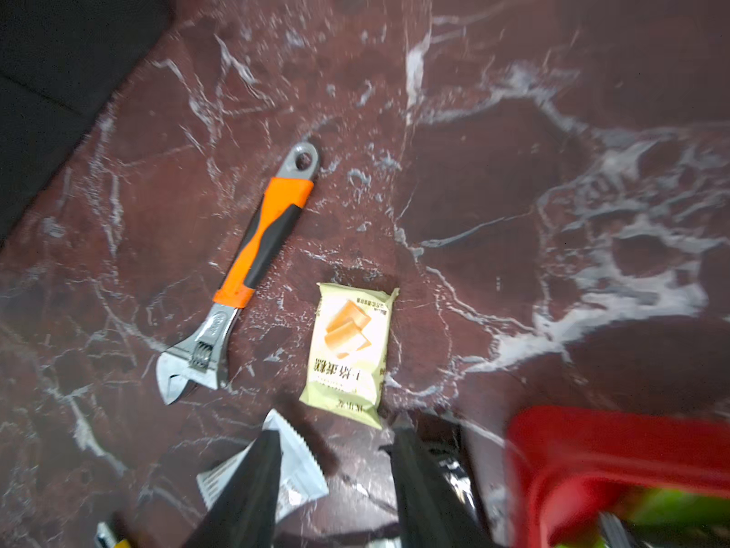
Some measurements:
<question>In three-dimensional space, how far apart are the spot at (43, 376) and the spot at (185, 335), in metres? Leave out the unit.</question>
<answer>0.176</answer>
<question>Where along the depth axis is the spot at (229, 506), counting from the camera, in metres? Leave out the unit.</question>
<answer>0.063</answer>
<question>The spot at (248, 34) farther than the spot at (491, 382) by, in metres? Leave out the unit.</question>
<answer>0.044</answer>
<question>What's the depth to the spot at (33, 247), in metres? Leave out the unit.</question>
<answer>0.274</answer>
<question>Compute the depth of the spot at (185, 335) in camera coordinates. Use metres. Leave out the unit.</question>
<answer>0.229</answer>
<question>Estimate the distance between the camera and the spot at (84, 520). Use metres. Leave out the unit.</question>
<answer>0.246</answer>
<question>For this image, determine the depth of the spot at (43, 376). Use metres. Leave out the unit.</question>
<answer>0.264</answer>
